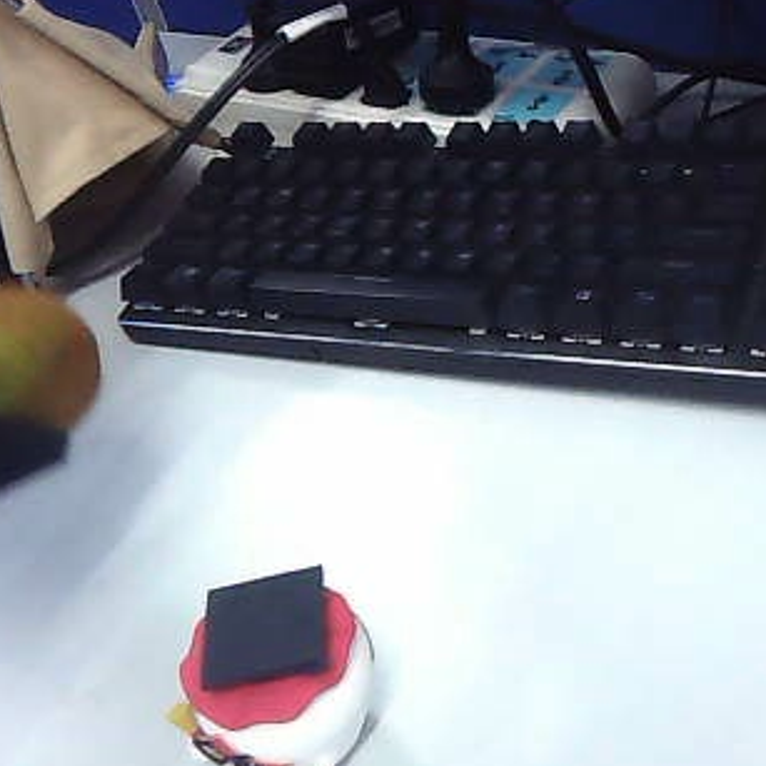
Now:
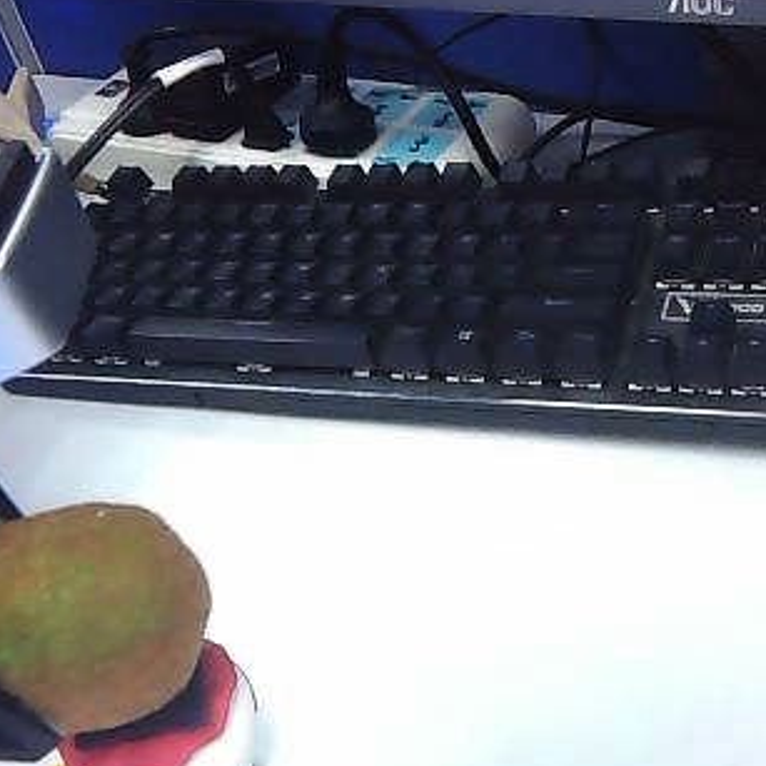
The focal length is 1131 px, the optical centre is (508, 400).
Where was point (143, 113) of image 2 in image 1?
[266, 69]
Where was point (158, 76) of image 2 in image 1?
[283, 31]
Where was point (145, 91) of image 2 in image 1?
[269, 46]
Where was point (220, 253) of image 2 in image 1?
[340, 209]
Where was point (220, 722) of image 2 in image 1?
[339, 668]
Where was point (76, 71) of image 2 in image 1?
[199, 28]
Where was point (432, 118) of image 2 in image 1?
[552, 76]
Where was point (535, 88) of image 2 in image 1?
[657, 47]
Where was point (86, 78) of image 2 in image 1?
[208, 35]
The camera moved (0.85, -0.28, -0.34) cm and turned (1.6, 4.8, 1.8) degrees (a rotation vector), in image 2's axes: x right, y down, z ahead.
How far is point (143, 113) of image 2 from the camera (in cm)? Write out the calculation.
Same point in image 1: (266, 69)
Lens distortion: small
Corrected for the turn = (266, 69) rotated by (-1.6, -4.8, -1.8) degrees = (157, 105)
Shift in x = 157 - 143 = 14 px
Pixels from centre = 157 - 508 = -351 px
Depth = (focal length · move right - pixels from centre · move ahead) / shift = (1131 · 0.85 - (-351) · (-0.34)) / 14 = (961.35 - 119.34) / 14 = 842.01 / 14 = 60.1 cm
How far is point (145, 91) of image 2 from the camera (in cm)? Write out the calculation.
Same point in image 1: (269, 46)
Lens distortion: small
Corrected for the turn = (269, 46) rotated by (-1.6, -4.8, -1.8) degrees = (160, 82)
Shift in x = 160 - 145 = 15 px
Pixels from centre = 160 - 508 = -348 px
Depth = (focal length · move right - pixels from centre · move ahead) / shift = (1131 · 0.85 - (-348) · (-0.34)) / 15 = (961.35 - 118.32) / 15 = 843.03 / 15 = 56.2 cm
